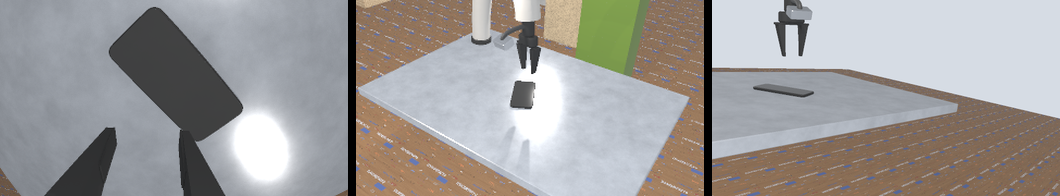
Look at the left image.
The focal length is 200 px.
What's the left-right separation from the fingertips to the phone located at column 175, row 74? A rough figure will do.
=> Just about 2 centimeters right.
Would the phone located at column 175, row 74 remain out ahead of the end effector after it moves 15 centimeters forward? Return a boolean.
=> false
